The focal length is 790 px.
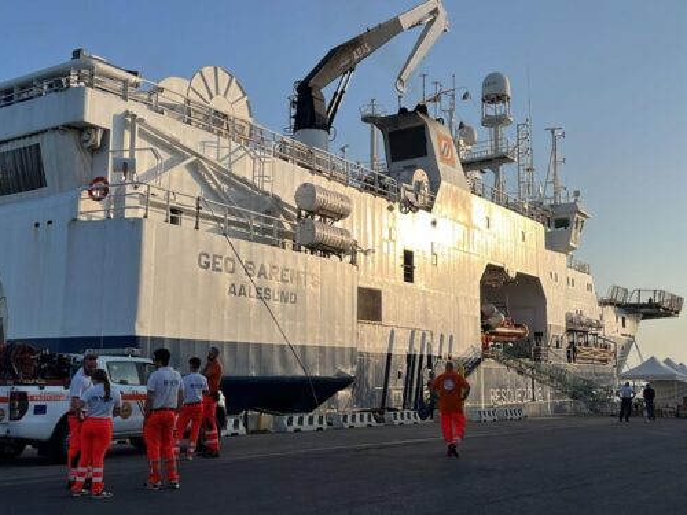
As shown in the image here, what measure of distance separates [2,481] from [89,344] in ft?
20.8

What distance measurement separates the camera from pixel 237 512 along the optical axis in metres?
7.34

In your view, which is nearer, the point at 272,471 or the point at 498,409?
the point at 272,471

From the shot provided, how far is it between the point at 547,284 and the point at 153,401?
1049 inches

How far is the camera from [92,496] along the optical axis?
8.33 m

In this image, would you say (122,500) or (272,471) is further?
(272,471)

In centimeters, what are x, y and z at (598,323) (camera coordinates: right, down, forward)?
(1233, 319, 3787)

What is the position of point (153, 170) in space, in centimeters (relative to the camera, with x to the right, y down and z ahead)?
(-433, -197, 1830)

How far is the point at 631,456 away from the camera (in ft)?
43.6

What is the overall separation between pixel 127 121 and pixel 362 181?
8726mm

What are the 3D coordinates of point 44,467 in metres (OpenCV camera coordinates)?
(-4.33, 3.05, 11.72)

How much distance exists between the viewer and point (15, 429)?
11750 mm

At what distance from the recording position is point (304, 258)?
20266mm

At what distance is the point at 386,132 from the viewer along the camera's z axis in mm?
29067

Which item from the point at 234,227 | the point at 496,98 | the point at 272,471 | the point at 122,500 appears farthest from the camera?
the point at 496,98

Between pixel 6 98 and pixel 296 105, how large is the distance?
35.9ft

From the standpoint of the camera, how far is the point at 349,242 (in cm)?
2150

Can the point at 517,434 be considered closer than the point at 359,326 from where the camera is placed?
Yes

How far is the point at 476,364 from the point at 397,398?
4.58 m

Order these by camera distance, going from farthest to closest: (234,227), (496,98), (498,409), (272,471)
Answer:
(496,98), (498,409), (234,227), (272,471)

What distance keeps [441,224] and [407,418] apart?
6.97 metres

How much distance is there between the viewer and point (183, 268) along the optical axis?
17008 mm

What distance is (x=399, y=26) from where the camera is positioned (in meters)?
28.7
